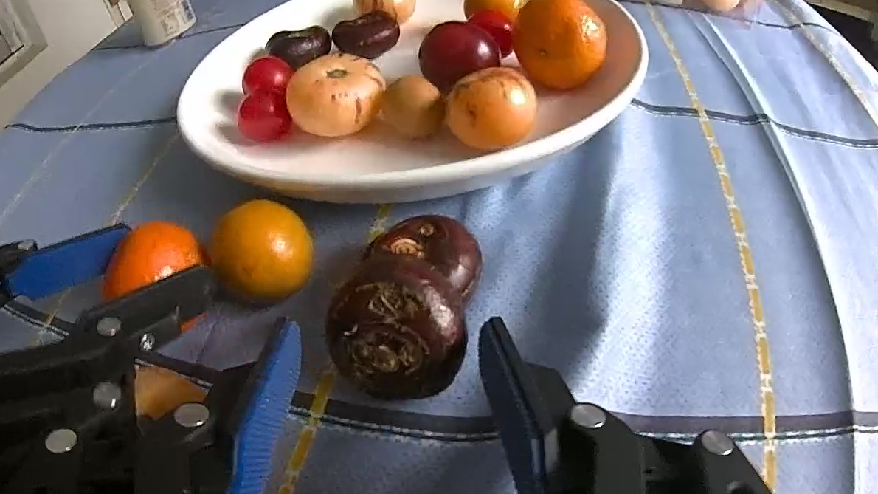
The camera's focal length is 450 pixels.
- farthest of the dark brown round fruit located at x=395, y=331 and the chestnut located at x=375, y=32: The chestnut.
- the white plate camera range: 0.145 meters.
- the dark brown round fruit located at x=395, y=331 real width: 0.038 meters.
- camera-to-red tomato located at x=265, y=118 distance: 0.210 meters.
